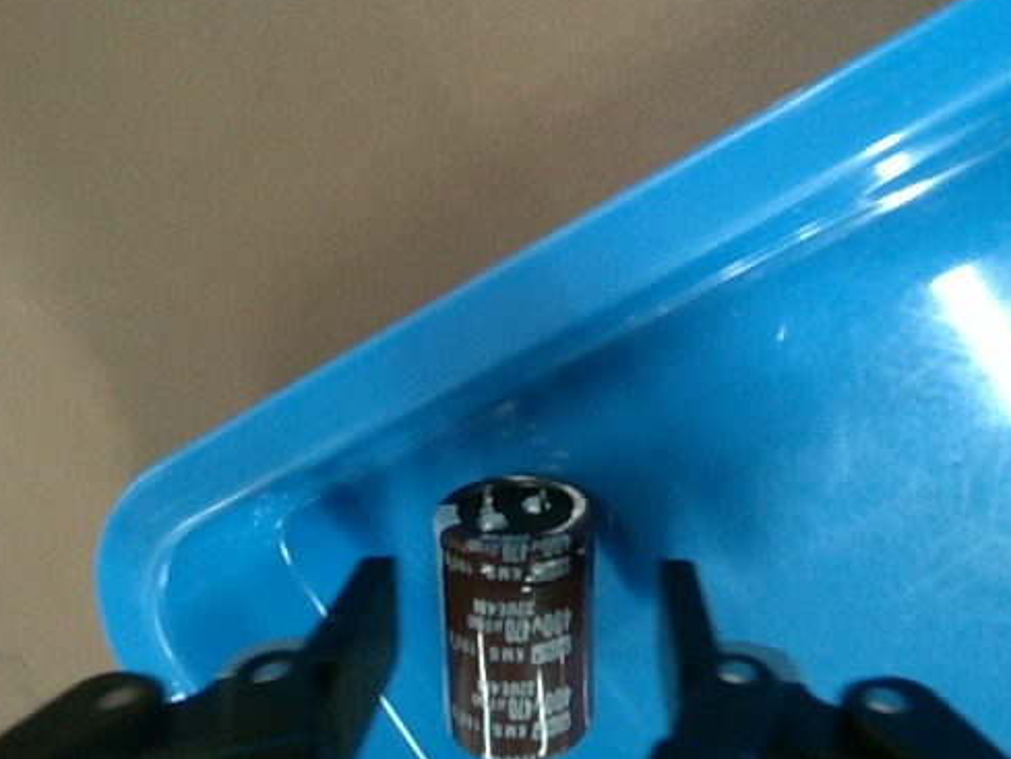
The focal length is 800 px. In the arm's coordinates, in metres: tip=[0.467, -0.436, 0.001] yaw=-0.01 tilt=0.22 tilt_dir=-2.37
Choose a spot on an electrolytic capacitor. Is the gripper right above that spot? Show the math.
Electrolytic capacitor: pixel (513, 619)
Going straight down, the gripper lands at: (524, 628)
Error right in the image ≈ 0.005 m
Error up in the image ≈ 0.019 m
Image right, in the arm's axes = (cos(yaw), sin(yaw)) = (cos(-0.01), sin(-0.01)) = (1.000, -0.010)
Image up, in the arm's axes = (-sin(yaw), cos(yaw)) = (0.010, 1.000)
Move = error right × image right + error up × image up = 0.005 × (1.000, -0.010) + 0.019 × (0.010, 1.000) = (0.005, 0.019) m
Target = tip + move = (0.467, -0.436) + (0.005, 0.019) = (0.472, -0.417) m
Length of the move = √(0.005² + 0.019²) = 0.01965 m
Lined up (within 0.02 m)? 0.01965 < 0.02, so yes
